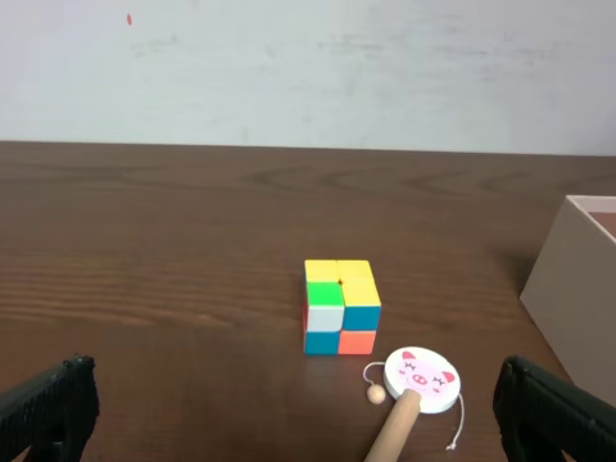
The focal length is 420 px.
Q1. Sideways, where's the multicoloured cube at (x=343, y=307) compared to the fingertips in centimeters?
A1. 3.5 cm to the right.

Q2. What's the sideways correction so the jaws line up with the wooden stick at (x=392, y=438) in centimeters?
A2. 5.9 cm to the right.

Q3. find the forward offset of the wooden stick at (x=392, y=438) from the fingertips along the approach axis
(in centimeters)
A3. 9.4 cm.

Q4. What is the forward (approach-axis) distance from the jaw tips to the multicoloured cube at (x=343, y=307) in centimeters?
A4. 15.7 cm.

